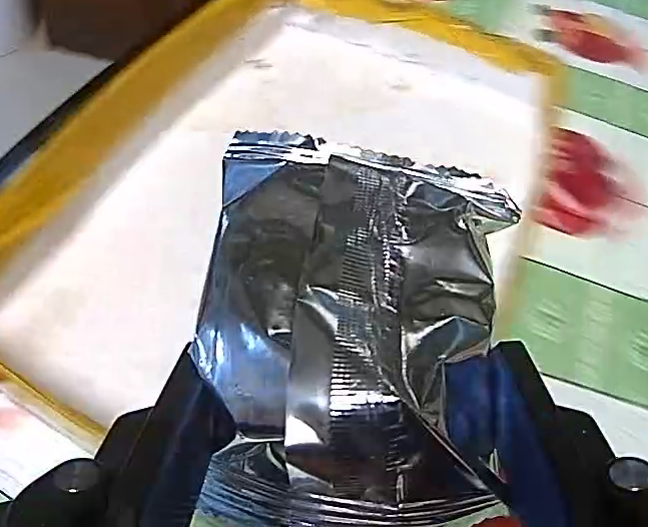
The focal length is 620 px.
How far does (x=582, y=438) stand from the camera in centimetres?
8.8

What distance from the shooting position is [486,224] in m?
0.132

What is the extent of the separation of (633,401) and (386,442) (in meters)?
0.178

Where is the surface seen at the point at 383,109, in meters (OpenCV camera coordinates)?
(0.033, -0.086, 0.339)

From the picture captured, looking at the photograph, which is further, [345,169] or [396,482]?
[345,169]

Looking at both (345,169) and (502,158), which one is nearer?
(345,169)

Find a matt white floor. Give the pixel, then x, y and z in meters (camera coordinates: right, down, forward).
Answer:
(344, 100), at (0.011, -0.092, 0.342)

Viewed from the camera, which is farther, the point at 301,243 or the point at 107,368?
the point at 107,368

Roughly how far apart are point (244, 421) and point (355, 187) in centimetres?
5.4

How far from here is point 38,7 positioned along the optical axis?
5.577ft

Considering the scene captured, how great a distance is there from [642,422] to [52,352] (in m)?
0.239

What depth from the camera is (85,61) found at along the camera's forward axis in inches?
65.63

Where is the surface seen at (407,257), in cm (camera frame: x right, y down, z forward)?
(1.6, -0.1, 12.0)

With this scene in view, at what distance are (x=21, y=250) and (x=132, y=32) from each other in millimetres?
1503

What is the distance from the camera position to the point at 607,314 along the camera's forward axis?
0.850 feet

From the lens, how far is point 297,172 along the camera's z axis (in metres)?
0.133

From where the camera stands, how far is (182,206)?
0.283 m

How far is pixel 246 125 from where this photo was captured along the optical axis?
0.321 m
